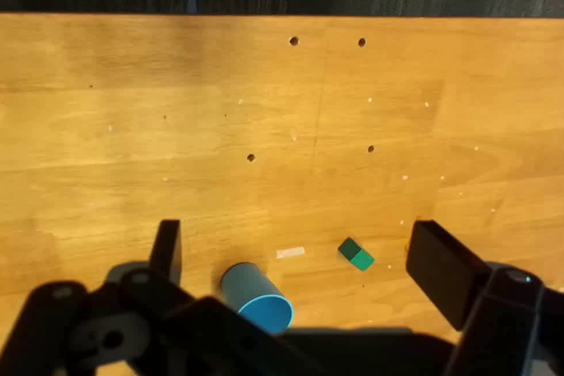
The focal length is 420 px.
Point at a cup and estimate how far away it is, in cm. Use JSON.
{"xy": [247, 285], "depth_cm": 51.2}
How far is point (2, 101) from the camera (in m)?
0.40
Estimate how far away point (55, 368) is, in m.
0.08
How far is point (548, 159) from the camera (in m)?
0.61
